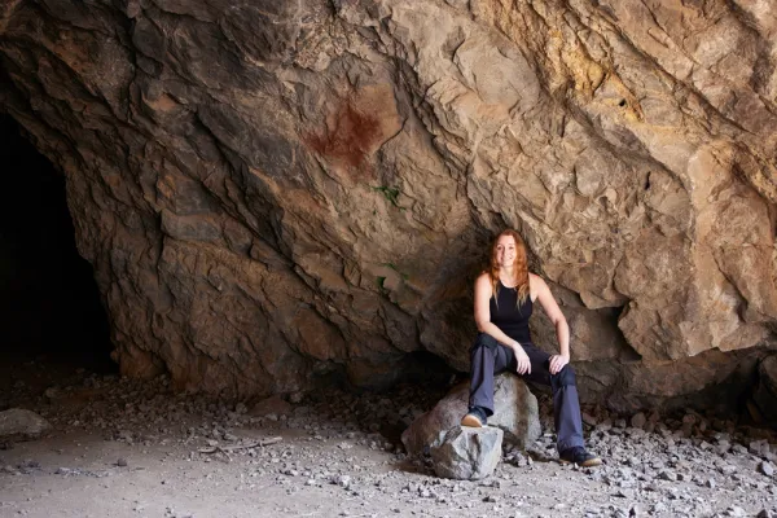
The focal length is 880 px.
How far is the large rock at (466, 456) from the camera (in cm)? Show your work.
Edge pixels: (431, 453), (502, 453)
True size ~ 36.8 cm
Size in the image = 502 - 431 = 71 px
Distance = focal length * true size / size in the image = 880 * 36.8 / 71 = 456.1 cm
